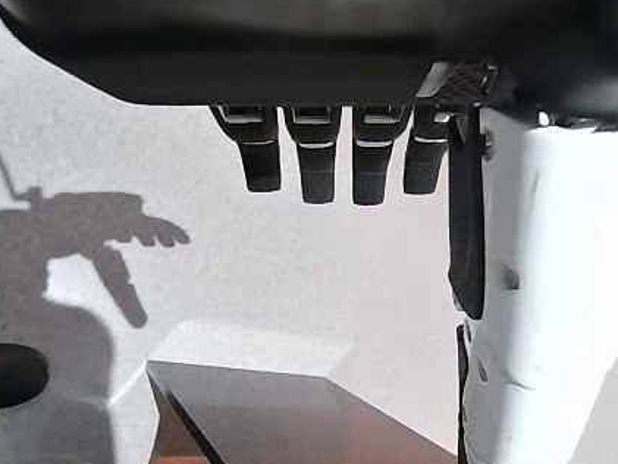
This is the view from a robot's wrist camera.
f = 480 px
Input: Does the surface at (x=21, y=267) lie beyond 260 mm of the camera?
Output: Yes
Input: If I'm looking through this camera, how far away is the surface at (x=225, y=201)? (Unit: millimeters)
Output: 696 mm
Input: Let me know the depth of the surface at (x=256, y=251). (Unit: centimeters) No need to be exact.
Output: 71 cm
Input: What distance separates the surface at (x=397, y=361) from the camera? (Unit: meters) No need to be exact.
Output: 0.82 m
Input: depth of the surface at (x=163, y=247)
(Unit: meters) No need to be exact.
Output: 0.64 m
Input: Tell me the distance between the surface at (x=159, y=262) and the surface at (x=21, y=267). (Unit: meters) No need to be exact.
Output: 0.15 m
